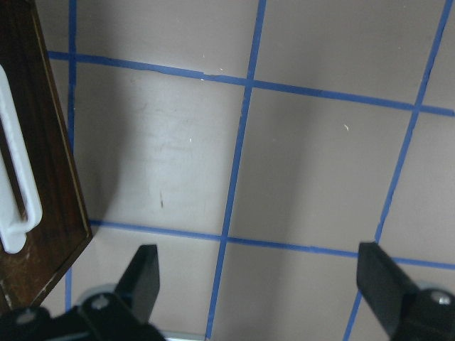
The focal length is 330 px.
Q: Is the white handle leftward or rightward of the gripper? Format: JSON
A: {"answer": "left"}
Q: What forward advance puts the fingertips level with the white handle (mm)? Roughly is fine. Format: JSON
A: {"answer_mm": 146}
